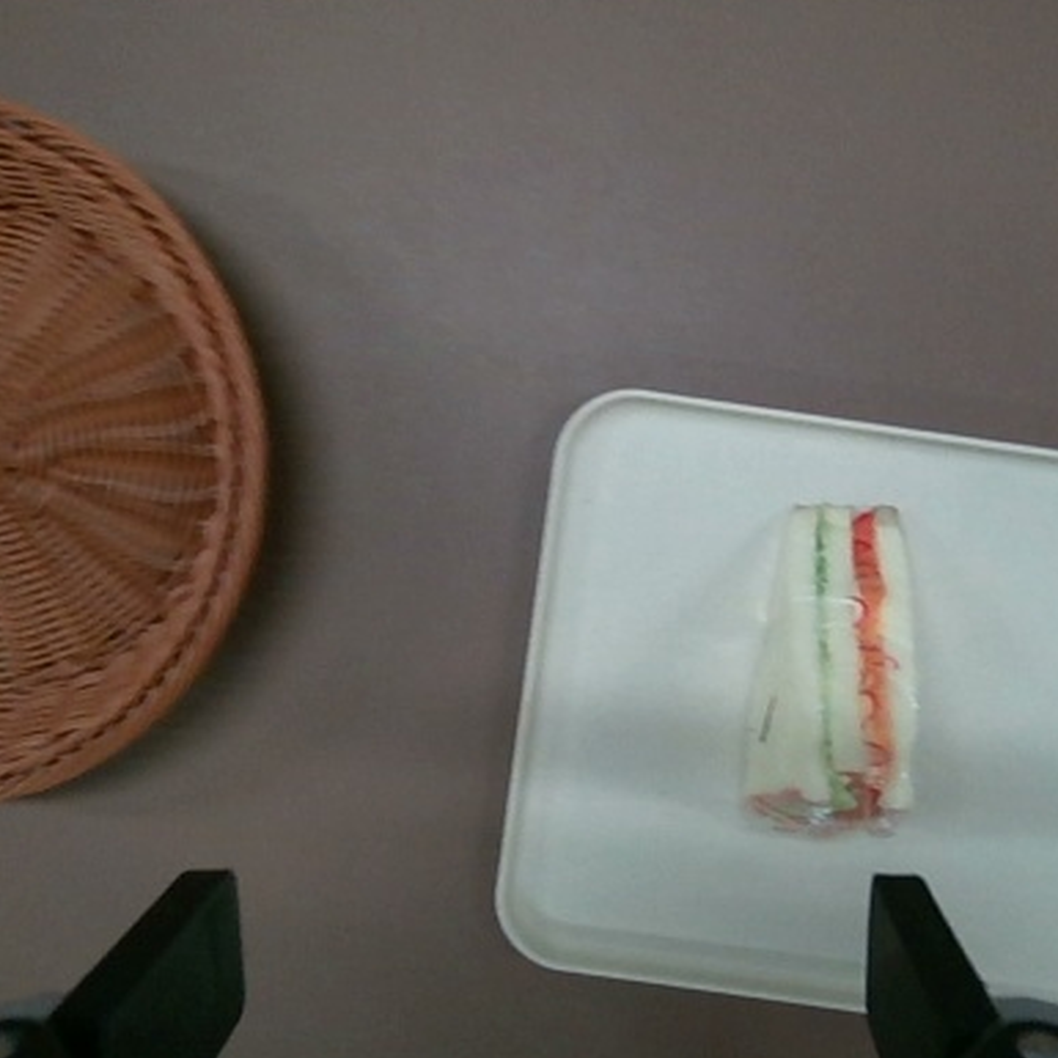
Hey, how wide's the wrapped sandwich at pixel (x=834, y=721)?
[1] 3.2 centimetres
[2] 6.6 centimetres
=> [2]
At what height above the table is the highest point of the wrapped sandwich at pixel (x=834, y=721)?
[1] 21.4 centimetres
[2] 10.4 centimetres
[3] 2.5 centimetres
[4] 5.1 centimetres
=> [2]
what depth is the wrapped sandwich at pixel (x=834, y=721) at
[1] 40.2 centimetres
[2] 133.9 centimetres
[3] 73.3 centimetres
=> [1]
